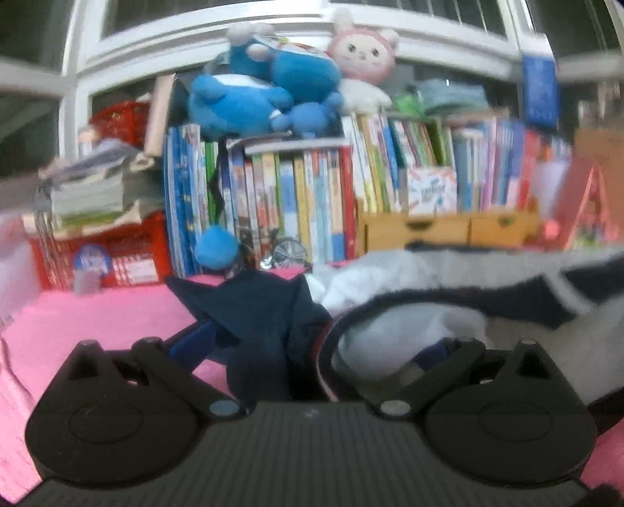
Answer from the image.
Out of the point at [188, 183] and the point at [390, 175], closest to the camera is the point at [188, 183].
The camera depth at the point at [452, 146] is 55.8 centimeters.
The 3D distance between the point at [452, 146] and the point at [379, 76] comes to 22.3 centimeters.
From the lens, the point at [117, 405] is about 5.2 centimeters away.
The extra depth of the point at [470, 65] over the point at [162, 279] is 13.6 centimeters.
The camera's distance to the point at [379, 76] comes out to 55.1 centimeters.
